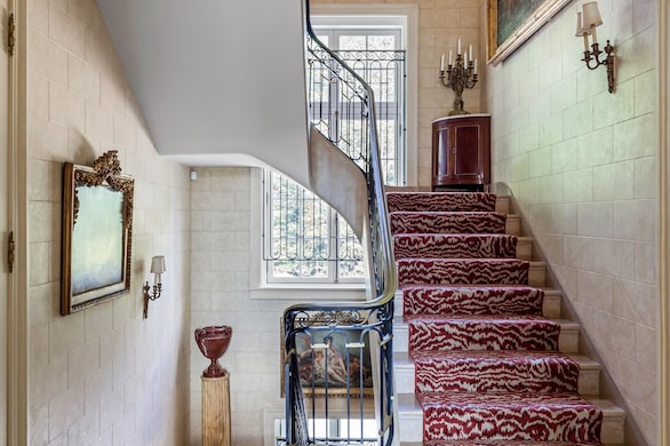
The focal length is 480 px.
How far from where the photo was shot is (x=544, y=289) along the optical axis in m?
3.17

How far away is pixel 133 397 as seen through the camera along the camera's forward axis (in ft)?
11.0

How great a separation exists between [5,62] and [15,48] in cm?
9

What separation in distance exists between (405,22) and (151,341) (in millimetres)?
4164

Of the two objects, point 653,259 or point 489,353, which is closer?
point 653,259

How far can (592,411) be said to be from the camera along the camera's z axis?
2.34 m

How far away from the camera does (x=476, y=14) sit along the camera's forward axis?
5.21 m

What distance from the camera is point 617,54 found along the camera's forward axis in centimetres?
251

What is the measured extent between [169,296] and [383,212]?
8.04 ft

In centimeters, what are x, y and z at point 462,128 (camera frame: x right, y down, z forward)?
(126, -93, 472)

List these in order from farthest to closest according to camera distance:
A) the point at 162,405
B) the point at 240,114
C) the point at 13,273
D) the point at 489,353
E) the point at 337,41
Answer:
1. the point at 337,41
2. the point at 162,405
3. the point at 240,114
4. the point at 489,353
5. the point at 13,273

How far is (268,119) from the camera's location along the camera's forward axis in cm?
340

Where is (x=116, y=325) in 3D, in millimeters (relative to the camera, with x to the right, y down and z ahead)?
(-1404, 656, 3042)

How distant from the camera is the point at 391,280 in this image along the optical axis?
7.49 feet

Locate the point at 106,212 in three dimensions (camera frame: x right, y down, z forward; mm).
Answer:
(-1338, -64, 2783)

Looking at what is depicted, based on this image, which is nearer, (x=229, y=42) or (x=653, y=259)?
(x=653, y=259)

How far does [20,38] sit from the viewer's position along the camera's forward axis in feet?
6.34

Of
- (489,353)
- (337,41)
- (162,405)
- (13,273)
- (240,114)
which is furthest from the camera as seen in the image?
(337,41)

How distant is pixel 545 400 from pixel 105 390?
8.26 feet

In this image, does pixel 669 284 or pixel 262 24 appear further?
pixel 262 24

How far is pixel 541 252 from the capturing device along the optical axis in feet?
11.4

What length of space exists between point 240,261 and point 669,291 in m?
3.98

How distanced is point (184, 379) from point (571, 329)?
366cm
